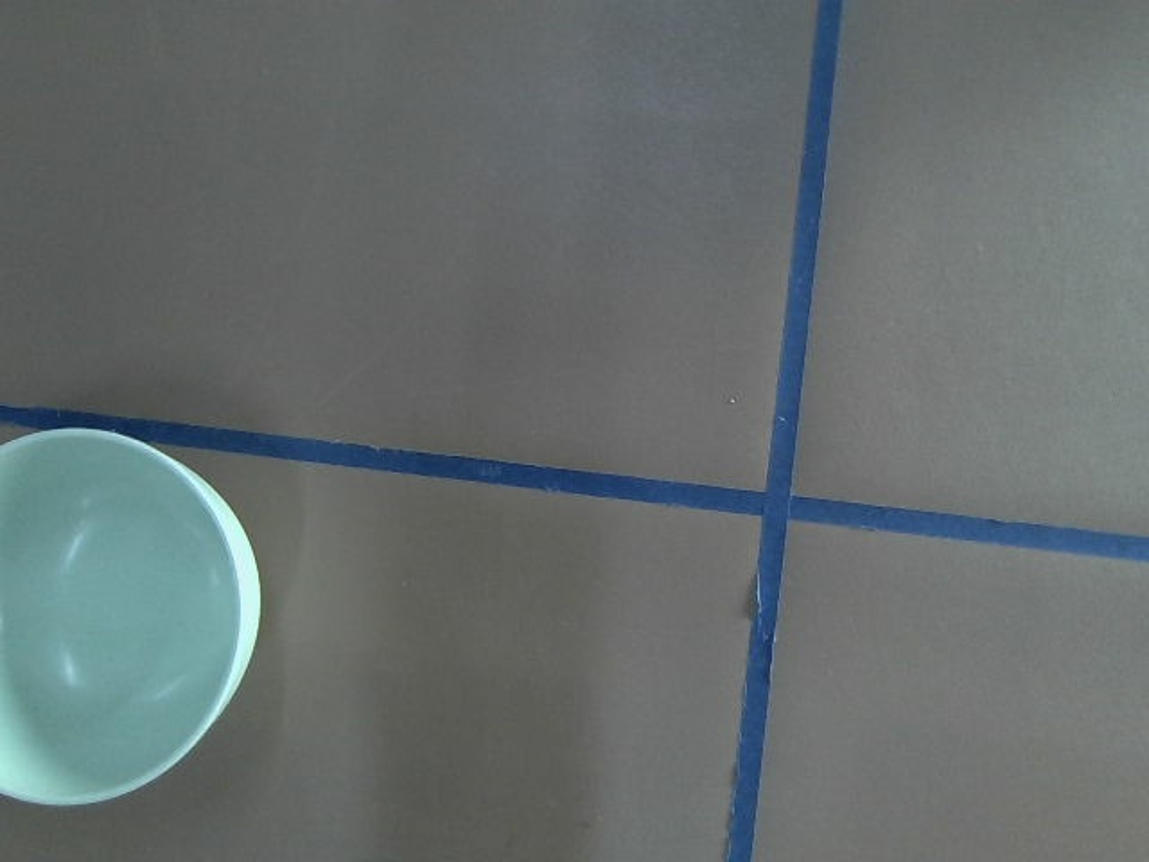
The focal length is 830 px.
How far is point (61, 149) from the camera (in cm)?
37.7
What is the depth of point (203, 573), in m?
0.354
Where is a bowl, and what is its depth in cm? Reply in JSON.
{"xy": [130, 582], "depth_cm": 35.7}
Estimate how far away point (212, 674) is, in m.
0.343
